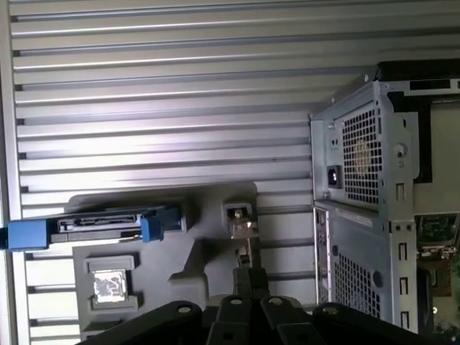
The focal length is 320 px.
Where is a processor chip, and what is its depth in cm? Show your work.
Location: (110, 288)
Edge pixels: (93, 287), (126, 285)
Size in the image = √((126 - 93)² + (287 - 285)²) = 33 px
Physical size ≈ 3.6 cm
Depth = focal length · physical size / size in the image = 320 · 3.6 / 33 = 34.9 cm
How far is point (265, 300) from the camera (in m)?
0.120
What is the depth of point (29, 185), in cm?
37.4
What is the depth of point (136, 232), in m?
0.217
